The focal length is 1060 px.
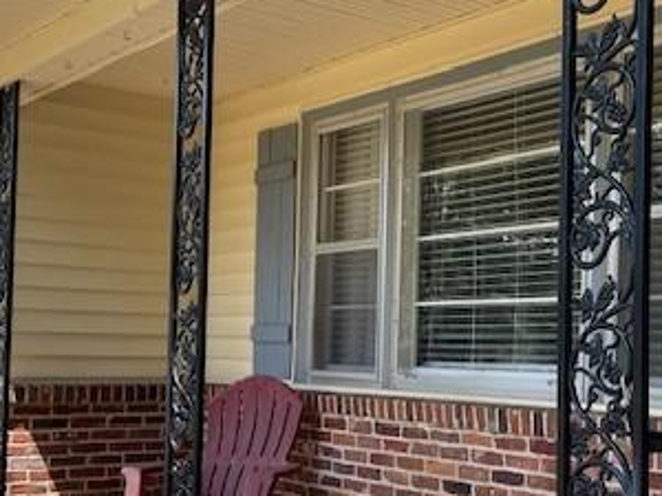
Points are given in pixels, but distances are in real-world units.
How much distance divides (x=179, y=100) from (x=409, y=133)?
1.37 m

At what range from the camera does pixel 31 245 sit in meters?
6.08

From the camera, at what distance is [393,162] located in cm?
491

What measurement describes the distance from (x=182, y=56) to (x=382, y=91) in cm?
136

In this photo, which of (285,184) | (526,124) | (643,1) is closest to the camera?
(643,1)

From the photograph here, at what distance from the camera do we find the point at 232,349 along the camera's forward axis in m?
5.97

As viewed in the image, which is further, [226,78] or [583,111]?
[226,78]

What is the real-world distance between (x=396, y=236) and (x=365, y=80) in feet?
2.57

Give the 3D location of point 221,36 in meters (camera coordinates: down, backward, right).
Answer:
(-0.95, -5.03, -0.48)

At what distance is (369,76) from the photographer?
5075mm

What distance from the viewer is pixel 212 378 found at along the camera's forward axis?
6.06m

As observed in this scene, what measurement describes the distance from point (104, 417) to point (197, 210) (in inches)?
108

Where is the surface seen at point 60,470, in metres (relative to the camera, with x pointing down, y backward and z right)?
(1.21, -5.90, -1.45)

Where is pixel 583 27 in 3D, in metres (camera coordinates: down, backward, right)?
(-0.81, -3.87, 0.92)

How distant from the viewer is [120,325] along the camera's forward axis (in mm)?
6263

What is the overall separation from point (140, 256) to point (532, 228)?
2.89m

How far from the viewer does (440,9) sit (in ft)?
14.6

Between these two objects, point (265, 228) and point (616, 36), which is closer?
point (616, 36)

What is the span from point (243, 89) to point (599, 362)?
161 inches

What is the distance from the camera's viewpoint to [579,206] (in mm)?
2184

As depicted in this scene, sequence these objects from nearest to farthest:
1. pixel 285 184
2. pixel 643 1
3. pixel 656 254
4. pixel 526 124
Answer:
pixel 643 1 < pixel 656 254 < pixel 526 124 < pixel 285 184

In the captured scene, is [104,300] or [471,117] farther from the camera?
[104,300]

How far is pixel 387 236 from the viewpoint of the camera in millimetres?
4903
